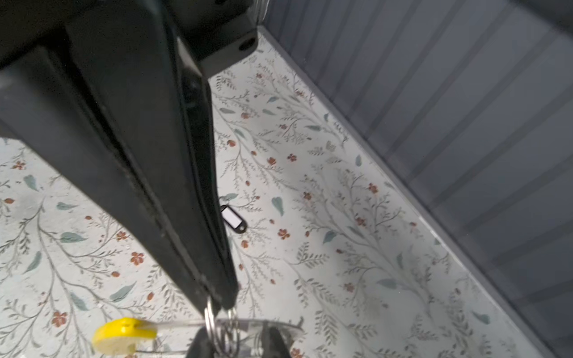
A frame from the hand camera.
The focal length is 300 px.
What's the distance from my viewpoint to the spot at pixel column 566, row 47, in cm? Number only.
39.4
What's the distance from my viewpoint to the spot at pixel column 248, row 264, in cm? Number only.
39.6
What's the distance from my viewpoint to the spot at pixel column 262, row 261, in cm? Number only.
40.5
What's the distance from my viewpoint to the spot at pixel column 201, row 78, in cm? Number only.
10.4
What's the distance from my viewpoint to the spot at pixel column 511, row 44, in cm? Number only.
42.8
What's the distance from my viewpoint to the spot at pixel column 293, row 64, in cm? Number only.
71.2
